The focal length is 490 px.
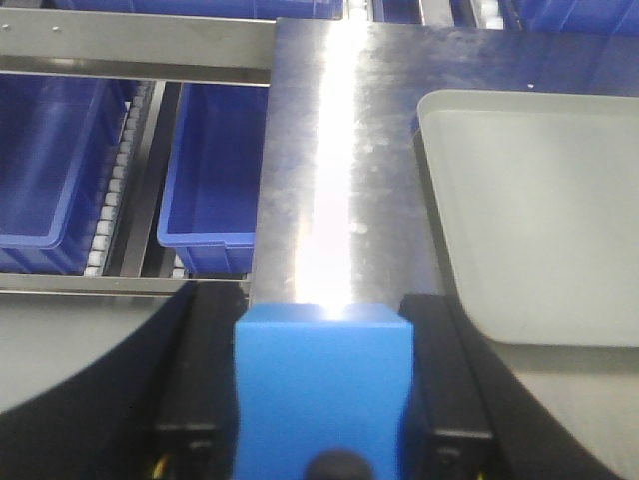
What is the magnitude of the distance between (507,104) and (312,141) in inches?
7.11

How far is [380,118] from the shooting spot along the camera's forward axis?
0.44 metres

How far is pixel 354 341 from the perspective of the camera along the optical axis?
9.1 centimetres

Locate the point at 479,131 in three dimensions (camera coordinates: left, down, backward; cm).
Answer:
(-14.8, -7.4, -42.7)

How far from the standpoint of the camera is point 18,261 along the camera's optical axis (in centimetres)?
90.7

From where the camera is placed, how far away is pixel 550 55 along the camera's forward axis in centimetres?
51.8

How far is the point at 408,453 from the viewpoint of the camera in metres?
0.09

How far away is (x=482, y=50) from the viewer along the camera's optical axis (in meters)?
0.52

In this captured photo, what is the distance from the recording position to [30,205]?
1011 millimetres

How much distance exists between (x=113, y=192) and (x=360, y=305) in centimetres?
109.6

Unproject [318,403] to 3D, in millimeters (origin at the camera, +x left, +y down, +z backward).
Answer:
(-2, 35, -94)

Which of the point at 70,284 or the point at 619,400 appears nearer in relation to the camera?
the point at 619,400

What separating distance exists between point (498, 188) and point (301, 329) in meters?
0.33

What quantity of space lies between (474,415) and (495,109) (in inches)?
16.24

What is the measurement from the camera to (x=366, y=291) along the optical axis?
0.33 meters

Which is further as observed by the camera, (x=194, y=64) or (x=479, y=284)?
(x=194, y=64)

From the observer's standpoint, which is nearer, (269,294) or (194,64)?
(269,294)
